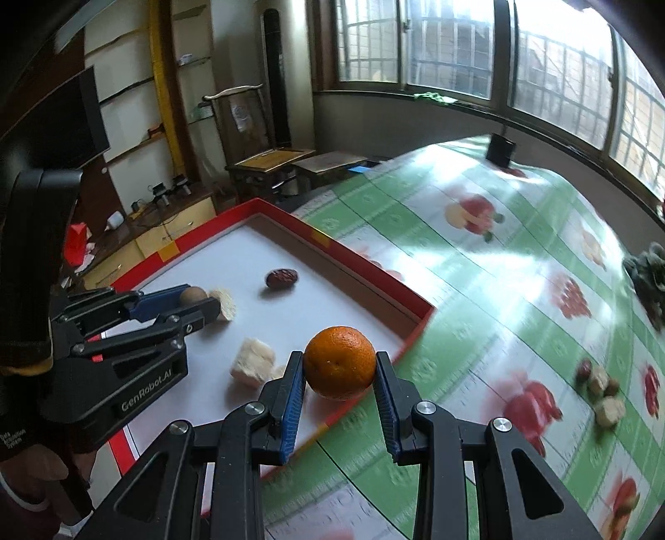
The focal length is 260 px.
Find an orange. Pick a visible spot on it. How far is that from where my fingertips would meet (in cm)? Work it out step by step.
Where the fingertips would meet: at (336, 366), depth ≈ 12.9 cm
Orange: at (339, 362), depth ≈ 10.3 cm
Forward = object depth − fingertip depth = 10.3 − 12.9 = -2.6 cm
Right of the fingertips ≈ 0.1 cm
Down from the fingertips ≈ -0.9 cm
Distance = √(forward² + right² + down²) = √((-2.6)² + 0.1² + (-0.9)²) = 2.8 cm
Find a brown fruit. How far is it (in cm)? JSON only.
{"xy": [192, 296], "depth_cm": 16.4}
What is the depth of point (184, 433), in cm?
6.1
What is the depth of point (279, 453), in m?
0.06
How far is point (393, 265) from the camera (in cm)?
27.4
